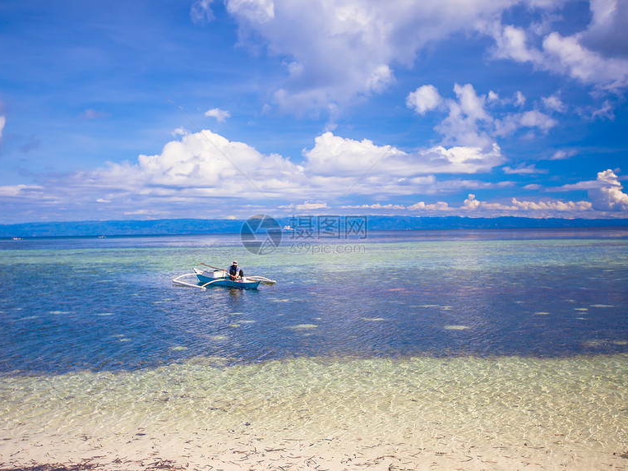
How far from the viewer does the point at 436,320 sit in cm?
1628

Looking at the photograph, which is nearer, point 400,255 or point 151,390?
point 151,390

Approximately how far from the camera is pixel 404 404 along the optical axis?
28.5 ft

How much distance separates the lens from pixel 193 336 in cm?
1440

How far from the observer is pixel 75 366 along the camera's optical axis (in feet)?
36.5

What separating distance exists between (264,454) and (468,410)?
4244 mm

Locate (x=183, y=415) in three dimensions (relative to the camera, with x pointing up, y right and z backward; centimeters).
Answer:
(-359, -259, -814)

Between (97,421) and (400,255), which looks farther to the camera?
(400,255)

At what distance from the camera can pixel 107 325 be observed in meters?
15.9

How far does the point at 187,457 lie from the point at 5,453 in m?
2.97

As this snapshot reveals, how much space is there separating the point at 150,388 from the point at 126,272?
96.4 ft

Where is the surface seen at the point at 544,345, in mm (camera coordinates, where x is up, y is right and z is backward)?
(-3361, 7002, -12718)

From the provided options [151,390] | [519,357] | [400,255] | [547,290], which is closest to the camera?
[151,390]

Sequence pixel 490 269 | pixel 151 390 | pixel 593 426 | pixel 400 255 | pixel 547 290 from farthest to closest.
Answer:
1. pixel 400 255
2. pixel 490 269
3. pixel 547 290
4. pixel 151 390
5. pixel 593 426

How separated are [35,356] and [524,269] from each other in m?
33.5

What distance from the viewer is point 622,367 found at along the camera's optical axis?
10620 millimetres

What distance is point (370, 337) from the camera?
1394 cm

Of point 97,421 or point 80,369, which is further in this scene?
point 80,369

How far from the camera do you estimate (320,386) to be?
9.71 metres

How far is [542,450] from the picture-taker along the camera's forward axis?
679cm

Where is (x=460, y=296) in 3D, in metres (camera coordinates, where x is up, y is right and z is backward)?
(-3.16, 7.56, -21.48)

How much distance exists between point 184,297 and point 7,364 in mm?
11576

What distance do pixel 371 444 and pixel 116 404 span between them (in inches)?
213
